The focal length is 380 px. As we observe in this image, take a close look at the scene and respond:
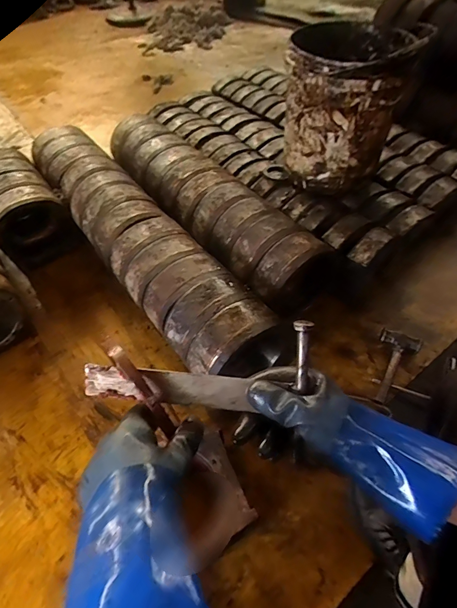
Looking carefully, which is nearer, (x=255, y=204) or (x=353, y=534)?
(x=353, y=534)

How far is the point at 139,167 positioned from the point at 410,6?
957 mm

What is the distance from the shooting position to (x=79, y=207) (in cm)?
109.0

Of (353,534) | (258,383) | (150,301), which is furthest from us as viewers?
(150,301)

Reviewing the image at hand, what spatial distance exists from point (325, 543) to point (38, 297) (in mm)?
988

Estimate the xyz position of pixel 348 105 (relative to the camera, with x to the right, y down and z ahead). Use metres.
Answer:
(0.268, -0.443, 0.839)

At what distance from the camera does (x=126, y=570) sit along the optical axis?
262mm

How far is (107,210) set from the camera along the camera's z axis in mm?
1012

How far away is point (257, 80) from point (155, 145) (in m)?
0.66

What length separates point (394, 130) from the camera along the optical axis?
4.182ft

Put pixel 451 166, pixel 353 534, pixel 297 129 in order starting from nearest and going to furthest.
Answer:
1. pixel 353 534
2. pixel 297 129
3. pixel 451 166

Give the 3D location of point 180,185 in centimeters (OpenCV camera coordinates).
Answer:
(-13.7, -34.0, 107.9)

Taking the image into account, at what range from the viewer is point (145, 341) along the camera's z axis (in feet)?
3.34

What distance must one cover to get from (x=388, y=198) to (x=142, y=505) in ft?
3.34

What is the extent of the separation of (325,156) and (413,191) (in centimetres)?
31.5

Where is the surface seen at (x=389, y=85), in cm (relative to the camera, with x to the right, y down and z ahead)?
(32.9, -44.6, 76.9)

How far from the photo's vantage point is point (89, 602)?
25.8 cm

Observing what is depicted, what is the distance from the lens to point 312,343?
0.96m

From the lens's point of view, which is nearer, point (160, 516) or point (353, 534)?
point (160, 516)

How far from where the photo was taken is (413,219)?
39.45 inches

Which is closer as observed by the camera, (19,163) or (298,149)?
(298,149)

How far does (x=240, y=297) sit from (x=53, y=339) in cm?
58.0

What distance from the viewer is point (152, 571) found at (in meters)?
0.26
